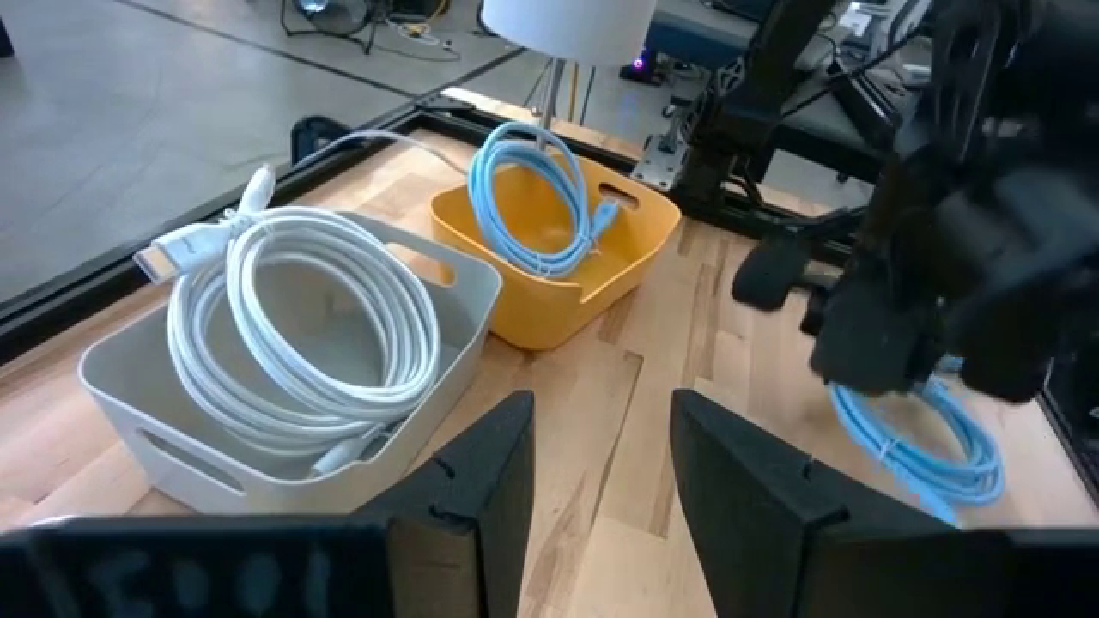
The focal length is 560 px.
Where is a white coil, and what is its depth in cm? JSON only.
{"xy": [327, 327], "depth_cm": 40.3}
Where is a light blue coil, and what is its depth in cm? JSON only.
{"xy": [536, 189], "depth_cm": 55.1}
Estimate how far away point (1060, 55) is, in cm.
23.6
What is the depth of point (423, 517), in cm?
6.0
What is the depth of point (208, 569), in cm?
3.6
